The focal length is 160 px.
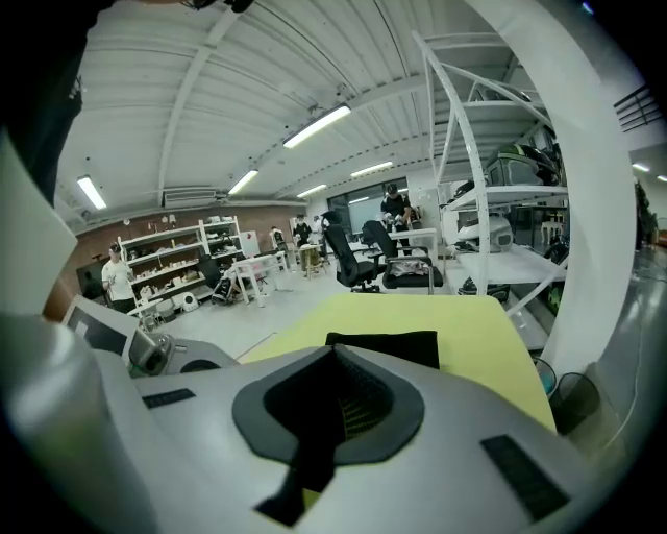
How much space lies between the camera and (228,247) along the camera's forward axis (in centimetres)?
389.5

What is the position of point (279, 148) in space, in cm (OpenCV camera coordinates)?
(-107.1, -236.6, 255.2)

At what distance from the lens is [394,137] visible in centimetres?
283.7

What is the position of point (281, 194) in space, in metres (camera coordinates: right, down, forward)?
(-1.825, -2.605, 5.014)

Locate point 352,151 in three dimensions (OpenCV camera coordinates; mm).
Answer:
(456, -2987, 3443)

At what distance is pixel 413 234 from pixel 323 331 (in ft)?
6.753

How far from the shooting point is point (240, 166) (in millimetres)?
2849

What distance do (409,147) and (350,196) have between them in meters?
2.416

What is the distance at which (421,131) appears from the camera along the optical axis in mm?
2591

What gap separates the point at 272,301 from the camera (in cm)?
259.2

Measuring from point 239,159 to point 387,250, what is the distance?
136.22 inches

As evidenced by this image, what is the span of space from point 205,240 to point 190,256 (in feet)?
1.981

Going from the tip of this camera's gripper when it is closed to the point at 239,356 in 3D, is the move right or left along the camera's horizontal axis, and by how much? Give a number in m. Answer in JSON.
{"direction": "left", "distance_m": 0.943}

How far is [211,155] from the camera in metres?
2.105

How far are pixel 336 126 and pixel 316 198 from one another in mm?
3048

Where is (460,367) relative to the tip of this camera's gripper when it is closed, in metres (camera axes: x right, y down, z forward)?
(0.241, 0.129, 0.114)

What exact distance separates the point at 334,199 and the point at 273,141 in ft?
10.037

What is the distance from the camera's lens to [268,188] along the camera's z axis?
4.685 m

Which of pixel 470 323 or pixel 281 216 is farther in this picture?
pixel 281 216

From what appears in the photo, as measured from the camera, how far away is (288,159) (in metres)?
3.205

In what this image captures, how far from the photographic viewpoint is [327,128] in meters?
2.358

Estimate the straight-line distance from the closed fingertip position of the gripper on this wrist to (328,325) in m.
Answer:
0.384

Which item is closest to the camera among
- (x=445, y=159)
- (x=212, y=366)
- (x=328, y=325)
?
(x=212, y=366)

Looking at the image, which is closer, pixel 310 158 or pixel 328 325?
pixel 328 325

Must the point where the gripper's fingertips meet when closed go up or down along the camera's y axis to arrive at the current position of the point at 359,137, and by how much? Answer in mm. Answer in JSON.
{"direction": "up", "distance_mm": 2901}

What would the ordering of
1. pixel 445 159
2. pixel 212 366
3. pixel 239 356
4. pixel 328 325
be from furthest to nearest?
pixel 239 356 → pixel 445 159 → pixel 328 325 → pixel 212 366

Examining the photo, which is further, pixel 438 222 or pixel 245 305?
pixel 438 222
